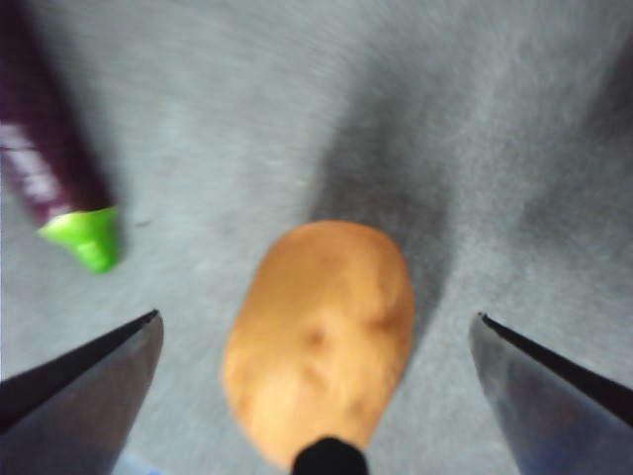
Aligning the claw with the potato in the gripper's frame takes 0.1 centimeters to the left and 0.7 centimeters down.
